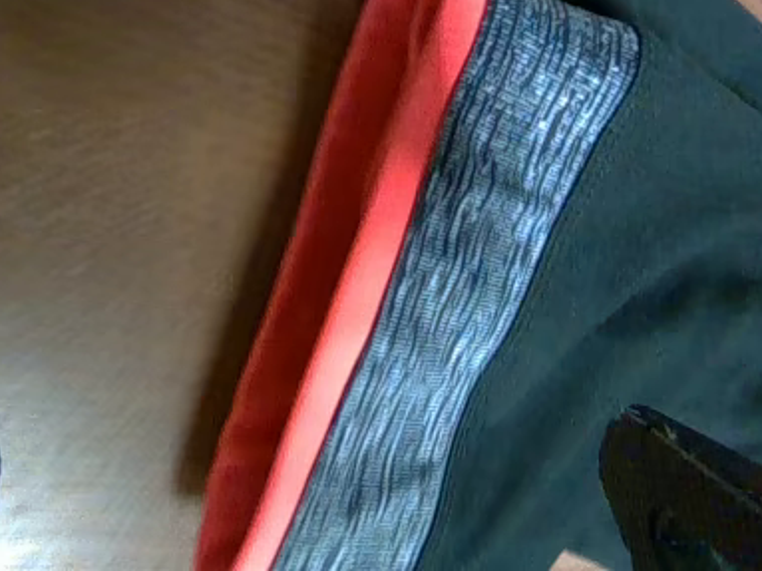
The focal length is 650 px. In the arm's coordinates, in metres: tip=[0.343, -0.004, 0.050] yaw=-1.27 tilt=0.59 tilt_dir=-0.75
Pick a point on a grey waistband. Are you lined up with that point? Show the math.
Grey waistband: at (550, 66)
Spot straight below the gripper: (162, 320)
Offset right in the image ≈ 0.069 m
Offset up in the image ≈ 0.057 m
Image right, in the arm's axes = (cos(yaw), sin(yaw)) = (cos(-1.27), sin(-1.27)) = (0.296, -0.955)
Image up, in the arm's axes = (-sin(yaw), cos(yaw)) = (0.955, 0.296)
Move = offset right × image right + offset up × image up = 0.069 × (0.296, -0.955) + 0.057 × (0.955, 0.296) = (0.075, -0.049) m
New position = tip + move = (0.343, -0.004) + (0.075, -0.049) = (0.418, -0.053) m
Length of the move = √(0.075² + (-0.049)²) = 0.090 m
Lined up (within 0.02 m)? 0.090 ≥ 0.02, so no
